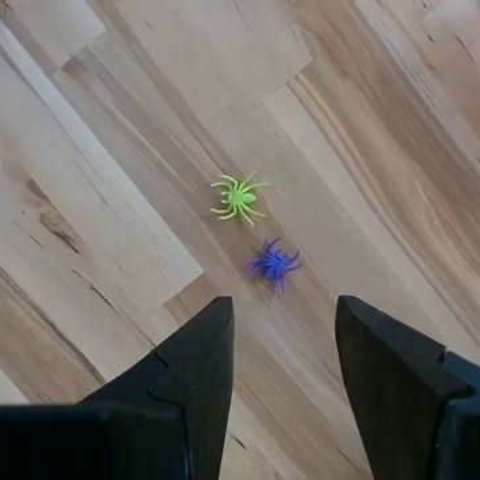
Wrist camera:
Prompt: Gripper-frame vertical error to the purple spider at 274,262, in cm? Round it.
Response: 5 cm down

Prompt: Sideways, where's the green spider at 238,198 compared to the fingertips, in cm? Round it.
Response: 2 cm to the left

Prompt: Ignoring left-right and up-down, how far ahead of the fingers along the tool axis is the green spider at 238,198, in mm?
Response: 151 mm

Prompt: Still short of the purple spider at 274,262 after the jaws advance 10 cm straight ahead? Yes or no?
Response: yes

